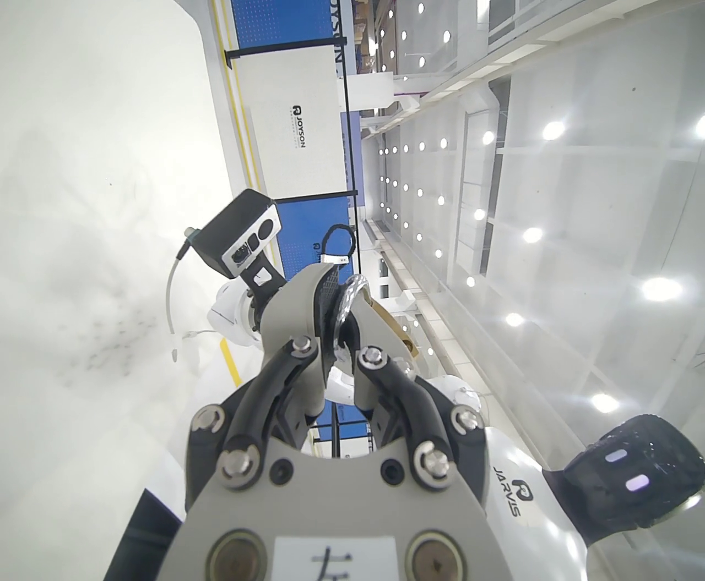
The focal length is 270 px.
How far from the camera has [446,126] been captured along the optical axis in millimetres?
5061

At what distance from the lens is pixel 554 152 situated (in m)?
3.257

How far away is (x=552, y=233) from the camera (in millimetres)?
3492

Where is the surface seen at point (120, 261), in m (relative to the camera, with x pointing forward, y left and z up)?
(0.282, 0.247, 0.032)

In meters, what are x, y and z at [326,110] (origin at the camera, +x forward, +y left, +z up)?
(2.609, 0.157, 1.817)

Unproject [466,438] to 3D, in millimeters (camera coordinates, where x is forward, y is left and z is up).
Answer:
(70, -34, -40)

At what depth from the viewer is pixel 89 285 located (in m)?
0.240

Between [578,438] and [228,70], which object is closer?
[228,70]

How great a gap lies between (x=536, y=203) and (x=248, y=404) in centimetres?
469.7

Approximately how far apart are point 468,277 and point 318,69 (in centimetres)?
441.1

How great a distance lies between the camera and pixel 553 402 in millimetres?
3763

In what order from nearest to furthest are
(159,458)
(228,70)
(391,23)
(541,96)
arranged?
(159,458) < (228,70) < (541,96) < (391,23)

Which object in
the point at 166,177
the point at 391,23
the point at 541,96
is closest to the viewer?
the point at 166,177

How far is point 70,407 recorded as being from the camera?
20.9 cm

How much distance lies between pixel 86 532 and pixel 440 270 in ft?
21.293

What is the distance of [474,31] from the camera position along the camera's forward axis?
3.521 m

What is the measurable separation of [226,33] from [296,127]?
1.030 metres

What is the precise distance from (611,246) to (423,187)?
405.4cm

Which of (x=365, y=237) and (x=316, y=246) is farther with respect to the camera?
(x=365, y=237)

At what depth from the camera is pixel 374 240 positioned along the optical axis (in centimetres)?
686.6

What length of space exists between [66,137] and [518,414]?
5745 mm

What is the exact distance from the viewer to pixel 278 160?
2.839 meters
